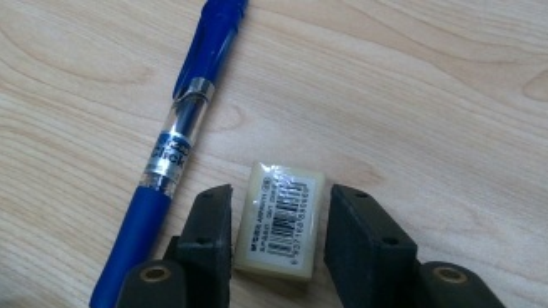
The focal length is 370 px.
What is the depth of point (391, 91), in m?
0.130
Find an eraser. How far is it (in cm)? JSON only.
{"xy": [282, 220], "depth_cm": 10.4}
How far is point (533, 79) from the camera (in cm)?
12.7
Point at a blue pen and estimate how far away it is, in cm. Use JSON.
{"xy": [170, 159], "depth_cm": 11.6}
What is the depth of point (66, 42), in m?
0.148
